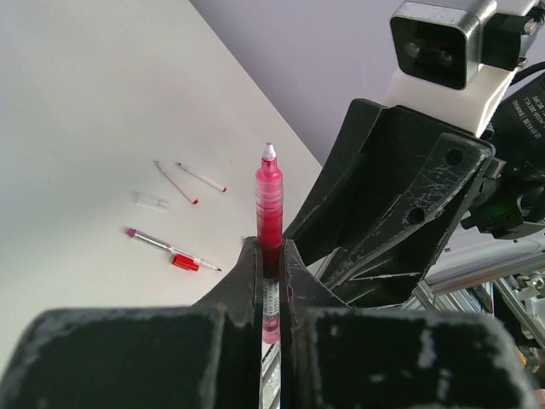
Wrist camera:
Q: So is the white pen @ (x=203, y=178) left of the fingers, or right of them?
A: left
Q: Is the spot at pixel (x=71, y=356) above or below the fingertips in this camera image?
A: below
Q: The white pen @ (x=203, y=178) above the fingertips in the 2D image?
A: yes
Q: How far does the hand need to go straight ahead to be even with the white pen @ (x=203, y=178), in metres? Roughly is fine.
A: approx. 0.29 m
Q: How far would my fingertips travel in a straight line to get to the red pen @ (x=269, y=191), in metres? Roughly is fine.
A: approx. 0.04 m
